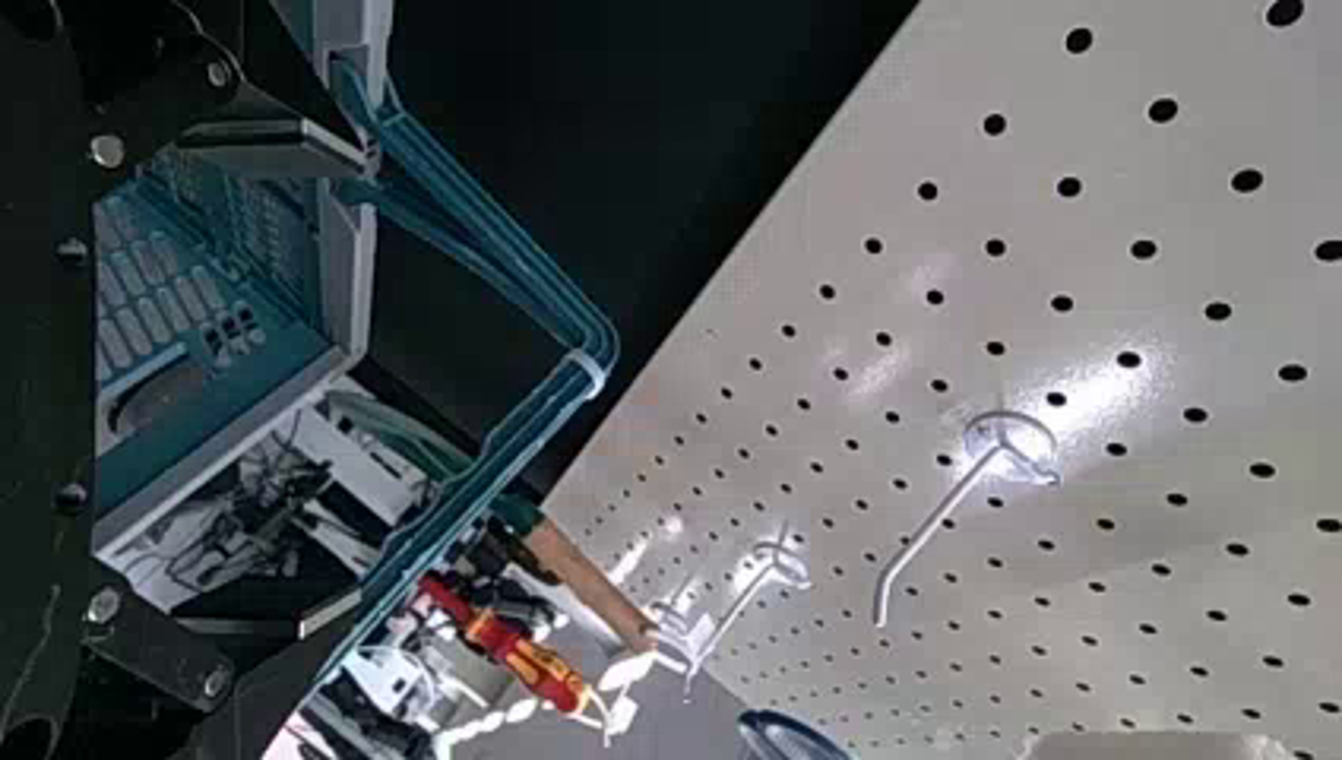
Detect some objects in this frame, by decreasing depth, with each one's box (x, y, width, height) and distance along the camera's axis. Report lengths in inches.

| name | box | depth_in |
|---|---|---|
| metal pegboard hook | [684, 522, 126, 175] | 16.1 |
| wooden handle | [525, 519, 130, 133] | 14.0 |
| metal pegboard hook | [874, 412, 186, 215] | 10.5 |
| white perforated pegboard | [548, 0, 794, 760] | 8.0 |

